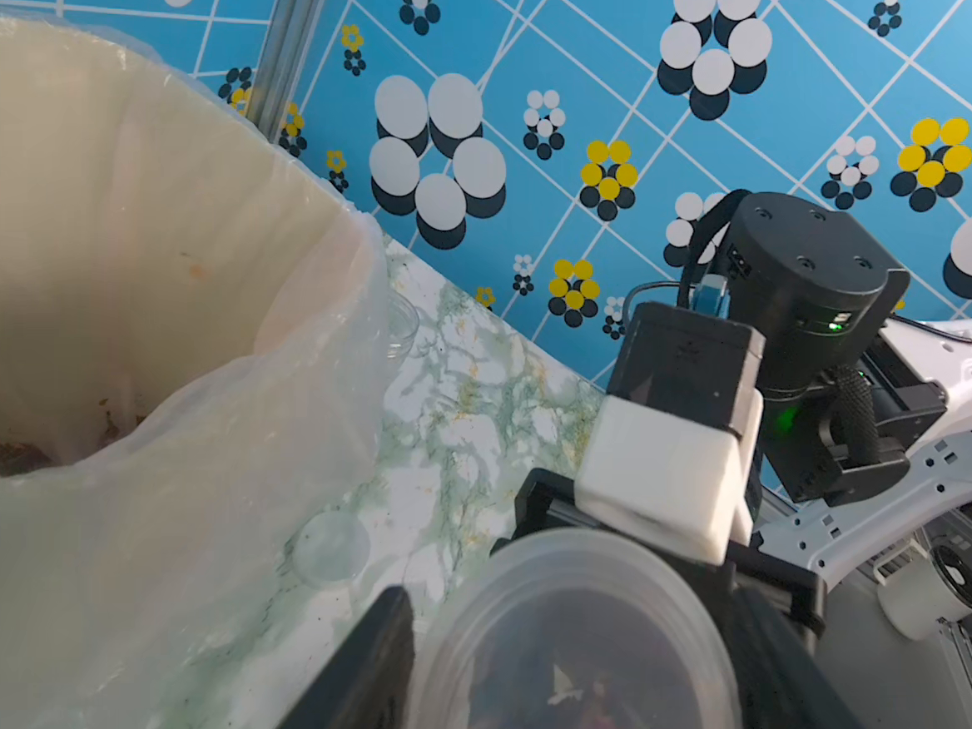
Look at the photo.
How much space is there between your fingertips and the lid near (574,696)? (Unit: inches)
0.6 inches
